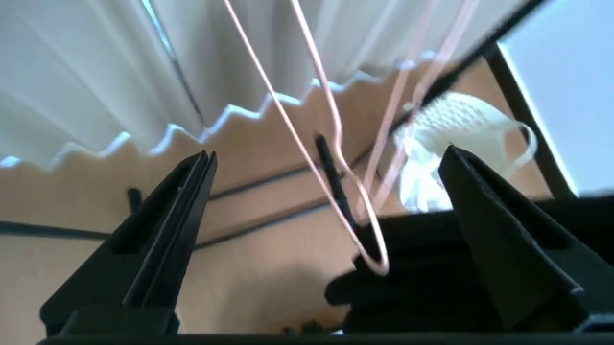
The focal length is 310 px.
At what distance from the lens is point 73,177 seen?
3.891 feet

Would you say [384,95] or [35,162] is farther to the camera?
[384,95]

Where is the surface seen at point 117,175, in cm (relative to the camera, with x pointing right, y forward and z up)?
(-71.4, 120.6, -2.6)

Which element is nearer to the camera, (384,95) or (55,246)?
(55,246)

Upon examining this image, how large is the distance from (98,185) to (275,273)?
745 mm

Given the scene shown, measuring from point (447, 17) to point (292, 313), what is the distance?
123.4 cm

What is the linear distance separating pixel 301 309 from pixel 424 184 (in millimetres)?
630

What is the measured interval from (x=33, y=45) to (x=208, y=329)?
95.3 cm

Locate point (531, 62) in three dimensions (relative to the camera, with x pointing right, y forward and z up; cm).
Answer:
(99.0, 137.7, 46.3)

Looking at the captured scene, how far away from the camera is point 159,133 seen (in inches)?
47.55

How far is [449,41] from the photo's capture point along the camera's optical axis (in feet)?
4.516

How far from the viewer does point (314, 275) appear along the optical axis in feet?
3.941

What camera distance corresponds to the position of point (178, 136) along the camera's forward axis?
4.190 feet

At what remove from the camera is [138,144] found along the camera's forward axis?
3.760 ft

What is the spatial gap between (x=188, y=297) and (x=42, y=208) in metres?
0.623

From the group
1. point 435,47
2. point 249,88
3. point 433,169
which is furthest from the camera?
point 435,47

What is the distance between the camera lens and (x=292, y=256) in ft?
3.966

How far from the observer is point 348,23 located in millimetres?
1037

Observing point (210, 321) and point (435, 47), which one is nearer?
point (210, 321)

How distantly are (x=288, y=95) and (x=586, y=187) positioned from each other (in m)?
1.309

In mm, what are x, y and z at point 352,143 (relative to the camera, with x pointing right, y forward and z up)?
(207, 1373, 113)

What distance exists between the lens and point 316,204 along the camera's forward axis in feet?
4.177

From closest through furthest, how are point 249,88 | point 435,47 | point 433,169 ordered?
1. point 433,169
2. point 249,88
3. point 435,47
